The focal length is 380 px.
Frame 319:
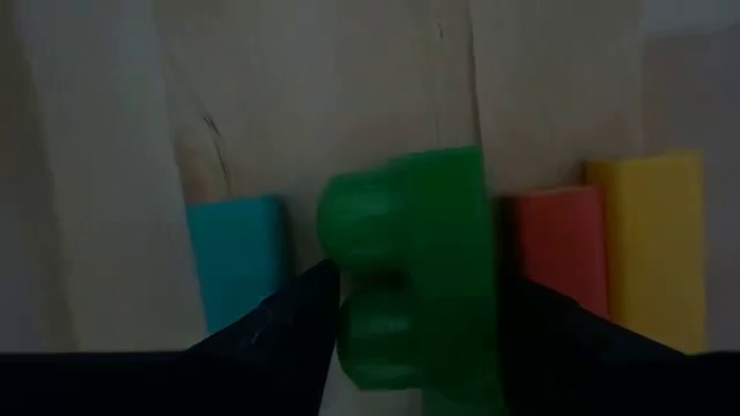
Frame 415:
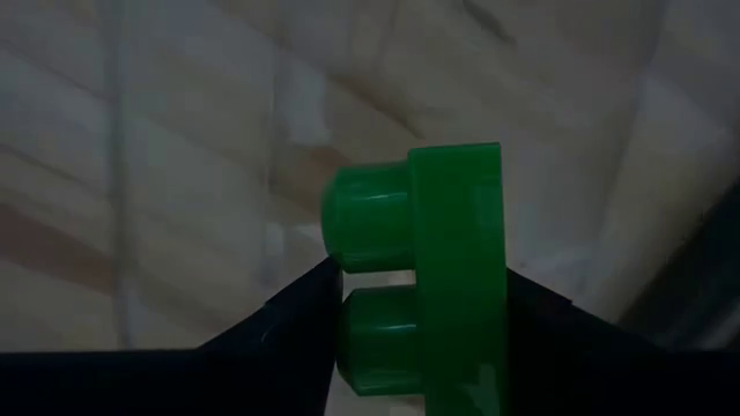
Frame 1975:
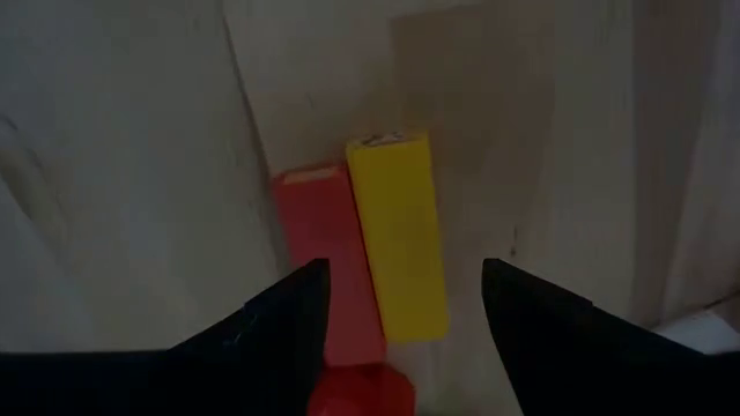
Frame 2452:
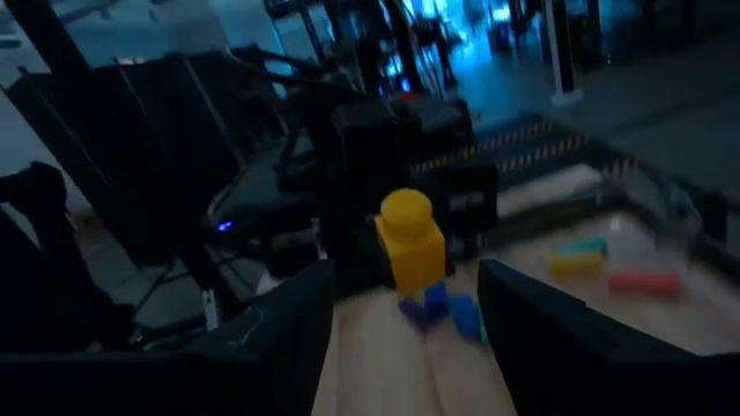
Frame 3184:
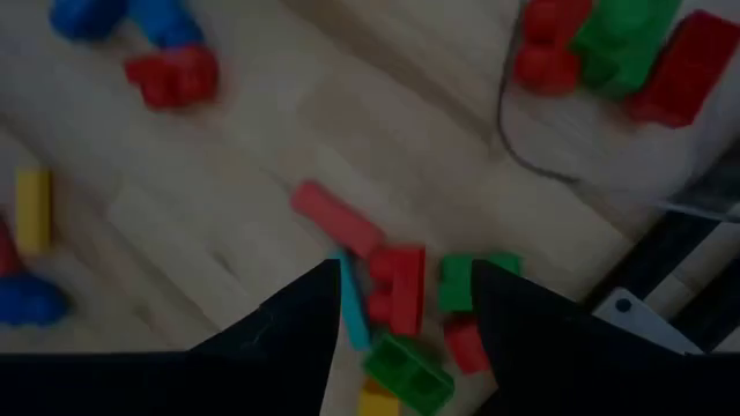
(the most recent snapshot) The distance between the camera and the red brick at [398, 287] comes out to 27 cm.
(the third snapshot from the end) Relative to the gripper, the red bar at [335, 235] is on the left.
